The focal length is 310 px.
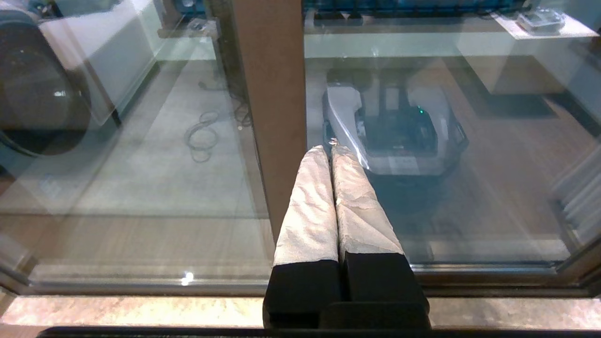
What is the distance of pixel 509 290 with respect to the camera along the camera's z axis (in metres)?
0.657

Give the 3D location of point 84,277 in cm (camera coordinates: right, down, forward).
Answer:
(-48.1, 23.7, 67.2)

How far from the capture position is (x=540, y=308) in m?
0.632

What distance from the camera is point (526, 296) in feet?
2.125

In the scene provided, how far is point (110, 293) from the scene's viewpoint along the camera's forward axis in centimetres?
67.4

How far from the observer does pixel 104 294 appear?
67.4cm

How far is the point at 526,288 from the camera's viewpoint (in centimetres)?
65.6

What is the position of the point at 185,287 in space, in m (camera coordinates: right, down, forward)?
(-0.254, 0.255, 0.666)

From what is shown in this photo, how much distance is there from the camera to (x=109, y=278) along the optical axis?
67.0cm

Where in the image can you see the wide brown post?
(272, 93)

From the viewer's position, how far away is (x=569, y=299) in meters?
0.638
